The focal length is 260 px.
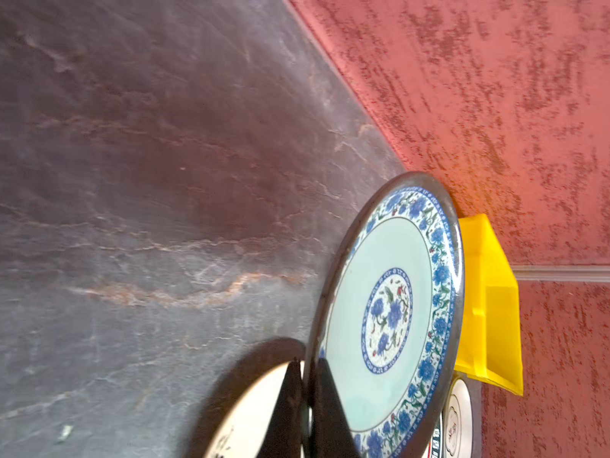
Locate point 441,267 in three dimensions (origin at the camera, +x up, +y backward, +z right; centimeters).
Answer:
(-2.6, -18.2, 9.7)

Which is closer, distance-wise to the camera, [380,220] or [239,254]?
[380,220]

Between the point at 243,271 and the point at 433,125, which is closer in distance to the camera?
the point at 243,271

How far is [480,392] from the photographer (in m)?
0.678

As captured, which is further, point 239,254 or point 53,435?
point 239,254

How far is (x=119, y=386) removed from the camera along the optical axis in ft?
0.493

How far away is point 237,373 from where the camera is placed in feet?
0.663

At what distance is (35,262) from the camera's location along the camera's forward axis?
0.430ft

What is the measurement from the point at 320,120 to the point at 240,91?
10.8 cm

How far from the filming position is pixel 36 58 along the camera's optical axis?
0.452 ft

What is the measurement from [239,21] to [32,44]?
0.507 ft

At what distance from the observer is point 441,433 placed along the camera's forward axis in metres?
0.432

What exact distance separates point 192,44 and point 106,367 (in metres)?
0.215

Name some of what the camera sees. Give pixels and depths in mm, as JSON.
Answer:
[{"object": "blue-flowered plate", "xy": [387, 309], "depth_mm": 160}]

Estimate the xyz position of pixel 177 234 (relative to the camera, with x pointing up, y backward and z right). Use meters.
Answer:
(-0.004, -0.181, -0.089)

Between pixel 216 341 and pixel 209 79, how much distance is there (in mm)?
192

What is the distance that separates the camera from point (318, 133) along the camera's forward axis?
300mm

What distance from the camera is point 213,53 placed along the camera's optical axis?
21.2cm
